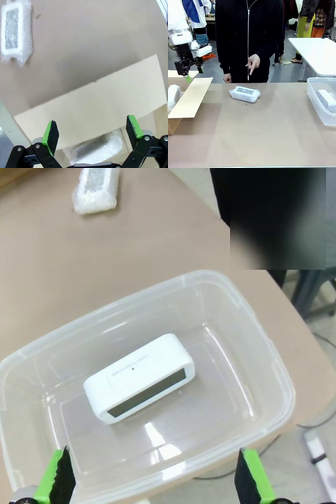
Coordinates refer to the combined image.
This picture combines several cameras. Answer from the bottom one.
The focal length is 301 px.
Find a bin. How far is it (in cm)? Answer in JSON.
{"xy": [38, 350], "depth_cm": 37.1}
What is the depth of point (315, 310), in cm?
127.1
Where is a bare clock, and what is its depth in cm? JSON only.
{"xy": [138, 377], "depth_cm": 35.1}
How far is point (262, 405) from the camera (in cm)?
36.1
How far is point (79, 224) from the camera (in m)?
0.576
